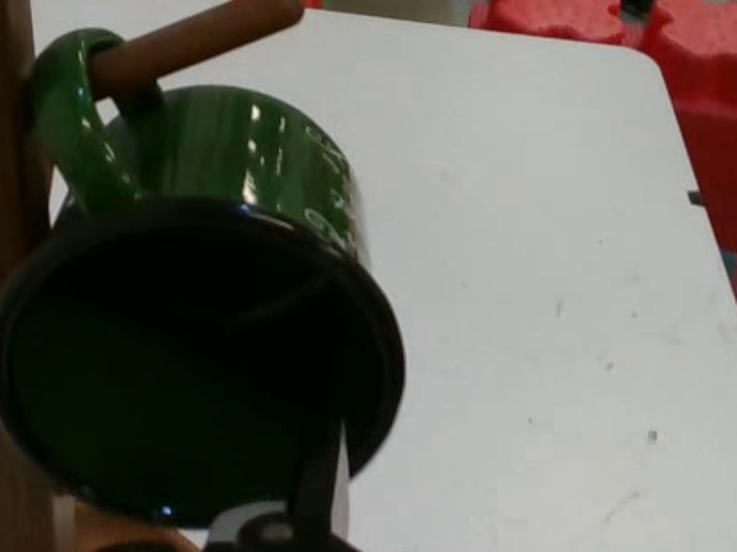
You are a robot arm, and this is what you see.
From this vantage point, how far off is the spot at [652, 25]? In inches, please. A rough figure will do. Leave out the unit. 39
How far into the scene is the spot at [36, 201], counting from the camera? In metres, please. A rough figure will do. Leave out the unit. 0.25
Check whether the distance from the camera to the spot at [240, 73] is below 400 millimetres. No
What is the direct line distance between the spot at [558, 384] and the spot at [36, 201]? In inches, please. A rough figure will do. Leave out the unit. 14
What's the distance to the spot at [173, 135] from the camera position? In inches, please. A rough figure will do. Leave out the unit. 10
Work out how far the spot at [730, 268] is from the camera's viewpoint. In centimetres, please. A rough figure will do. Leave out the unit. 106
